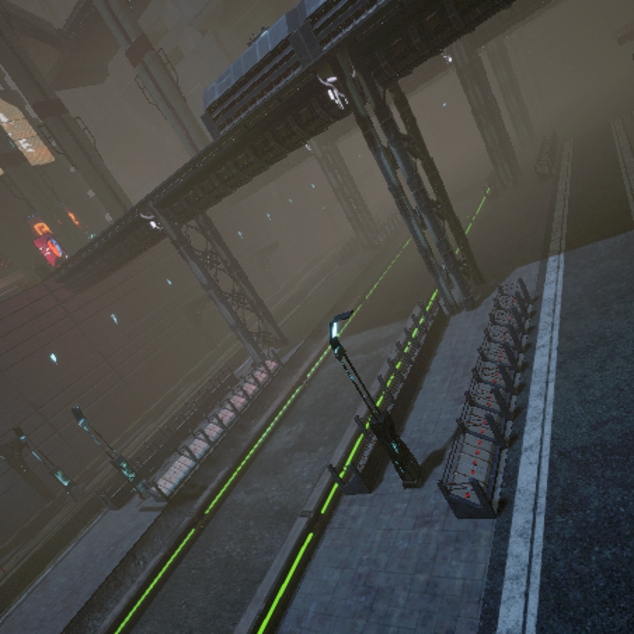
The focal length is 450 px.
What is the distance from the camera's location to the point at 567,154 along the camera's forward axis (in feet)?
119

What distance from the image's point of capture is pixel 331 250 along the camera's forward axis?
56012mm

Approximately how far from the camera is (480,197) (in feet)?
135

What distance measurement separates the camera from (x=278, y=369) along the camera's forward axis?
27763 mm

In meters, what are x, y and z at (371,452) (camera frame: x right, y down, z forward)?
(1.73, 4.36, 13.96)

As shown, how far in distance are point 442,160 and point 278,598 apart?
242 ft

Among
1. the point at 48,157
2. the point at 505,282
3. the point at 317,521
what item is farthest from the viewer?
the point at 48,157

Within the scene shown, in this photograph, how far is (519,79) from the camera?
65006 mm

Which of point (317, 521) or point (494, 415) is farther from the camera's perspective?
point (317, 521)

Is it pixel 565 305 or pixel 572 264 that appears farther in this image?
pixel 572 264

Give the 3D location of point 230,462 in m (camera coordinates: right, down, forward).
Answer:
(-4.11, 6.99, 21.00)

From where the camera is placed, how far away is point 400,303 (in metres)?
30.0

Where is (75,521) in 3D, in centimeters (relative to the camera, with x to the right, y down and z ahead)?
(-1308, 1111, 2371)

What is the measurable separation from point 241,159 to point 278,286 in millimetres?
29591

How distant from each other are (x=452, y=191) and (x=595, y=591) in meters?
45.2

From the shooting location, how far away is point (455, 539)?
1034cm

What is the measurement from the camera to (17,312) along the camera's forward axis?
31.2m

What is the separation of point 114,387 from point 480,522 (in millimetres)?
30919

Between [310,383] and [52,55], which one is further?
[52,55]

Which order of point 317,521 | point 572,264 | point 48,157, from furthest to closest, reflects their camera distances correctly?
1. point 48,157
2. point 572,264
3. point 317,521

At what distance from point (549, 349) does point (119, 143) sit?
72.5m

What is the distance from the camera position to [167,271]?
41.5 meters

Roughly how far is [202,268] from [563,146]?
32.8 m
